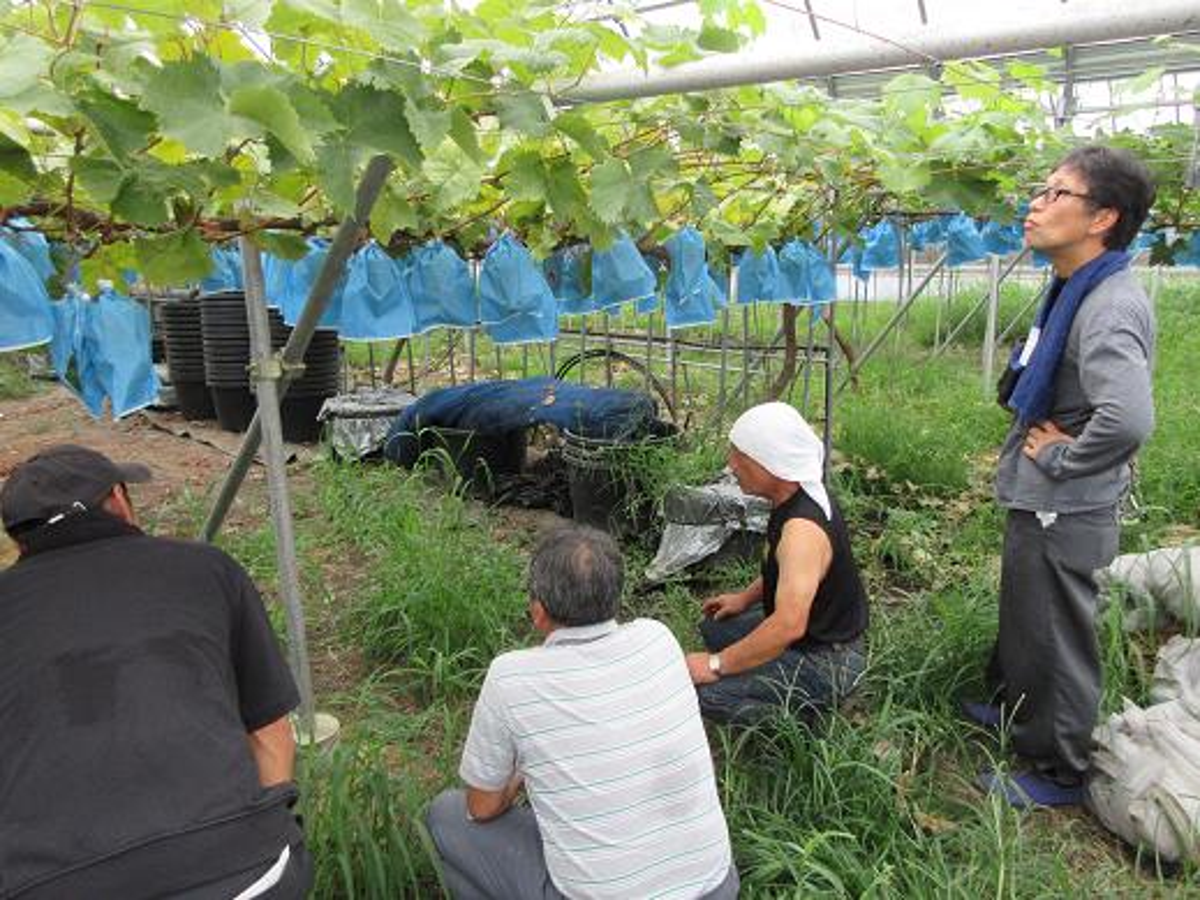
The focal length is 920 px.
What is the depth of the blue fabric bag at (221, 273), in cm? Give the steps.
Edges: (221, 247), (221, 291)
True span ≈ 16.8 cm
Span in pixels = 291 − 247 = 44 px
Depth = focal length × true span ÷ span in pixels = 920 × 16.8 ÷ 44 = 351.3 cm
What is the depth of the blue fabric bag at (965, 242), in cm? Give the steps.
Edges: (962, 213), (962, 264)
True span ≈ 35.0 cm
Span in pixels = 264 − 213 = 51 px
Depth = focal length × true span ÷ span in pixels = 920 × 35.0 ÷ 51 = 631.4 cm
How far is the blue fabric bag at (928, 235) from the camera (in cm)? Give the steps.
Edges: (910, 231), (946, 231)
True span ≈ 28.5 cm
Span in pixels = 946 − 910 = 36 px
Depth = focal length × true span ÷ span in pixels = 920 × 28.5 ÷ 36 = 728.3 cm
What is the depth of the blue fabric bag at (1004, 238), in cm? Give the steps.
Edges: (982, 238), (1022, 238)
True span ≈ 28.3 cm
Span in pixels = 1022 − 982 = 40 px
Depth = focal length × true span ÷ span in pixels = 920 × 28.3 ÷ 40 = 650.9 cm
